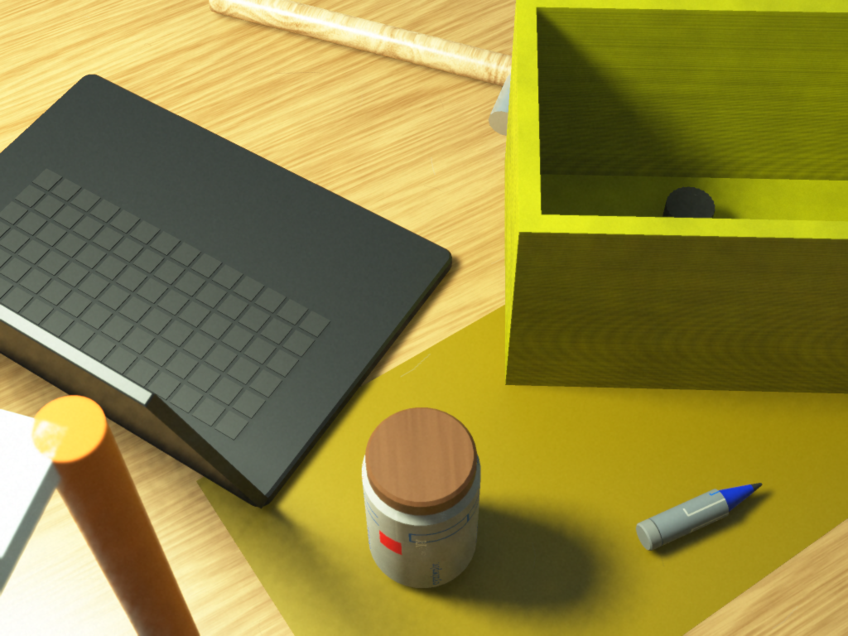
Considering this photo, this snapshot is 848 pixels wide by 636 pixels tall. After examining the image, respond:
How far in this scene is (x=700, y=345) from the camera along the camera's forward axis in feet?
2.677

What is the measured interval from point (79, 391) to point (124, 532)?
456 mm

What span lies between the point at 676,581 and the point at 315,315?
30.2 cm

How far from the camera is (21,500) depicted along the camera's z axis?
29.6 centimetres

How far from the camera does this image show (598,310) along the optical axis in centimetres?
78.6

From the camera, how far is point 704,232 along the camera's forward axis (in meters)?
0.723

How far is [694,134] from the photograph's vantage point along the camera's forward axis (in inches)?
36.38

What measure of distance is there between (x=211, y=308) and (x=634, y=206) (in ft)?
1.059

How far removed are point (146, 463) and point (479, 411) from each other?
0.224 metres

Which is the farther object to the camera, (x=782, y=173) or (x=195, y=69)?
(x=195, y=69)

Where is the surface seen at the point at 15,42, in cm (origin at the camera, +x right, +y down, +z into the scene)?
(-34.2, -23.0, 105.6)

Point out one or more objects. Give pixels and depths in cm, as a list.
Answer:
- jar (421, 496): 68.9 cm
- laptop (195, 285): 89.8 cm

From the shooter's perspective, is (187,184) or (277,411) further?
(187,184)

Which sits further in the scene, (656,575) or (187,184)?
(187,184)

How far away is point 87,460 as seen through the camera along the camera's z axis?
12.02 inches

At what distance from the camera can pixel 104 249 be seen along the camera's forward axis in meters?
0.917

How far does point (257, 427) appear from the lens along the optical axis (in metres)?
0.834

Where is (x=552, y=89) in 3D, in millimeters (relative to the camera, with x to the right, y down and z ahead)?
(91, -161, 890)
